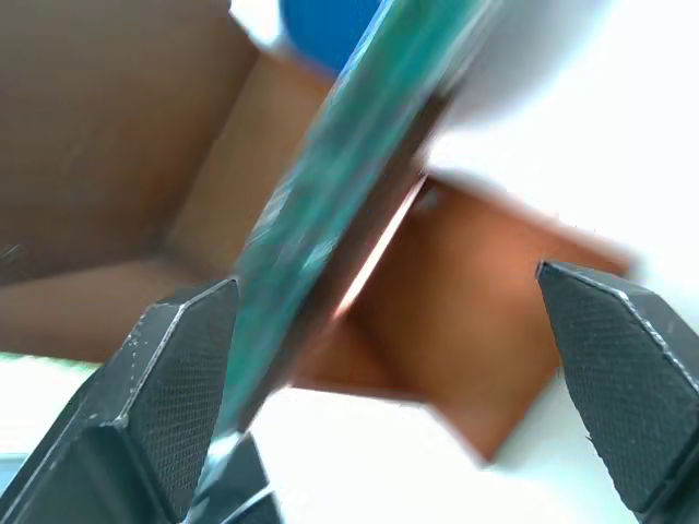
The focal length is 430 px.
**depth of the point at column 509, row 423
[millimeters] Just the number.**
262

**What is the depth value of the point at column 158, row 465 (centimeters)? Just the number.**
6.3

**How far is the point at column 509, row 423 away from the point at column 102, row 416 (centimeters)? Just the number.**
25.5

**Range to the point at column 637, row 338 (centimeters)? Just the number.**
6.8

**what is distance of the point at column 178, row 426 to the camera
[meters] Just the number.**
0.069

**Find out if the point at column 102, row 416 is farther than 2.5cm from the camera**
yep

